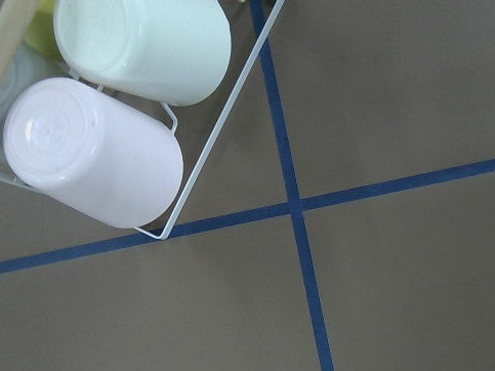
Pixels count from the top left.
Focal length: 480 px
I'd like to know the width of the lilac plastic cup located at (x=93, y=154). About 6.2 centimeters.
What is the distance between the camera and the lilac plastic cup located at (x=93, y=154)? About 23.6 centimeters.
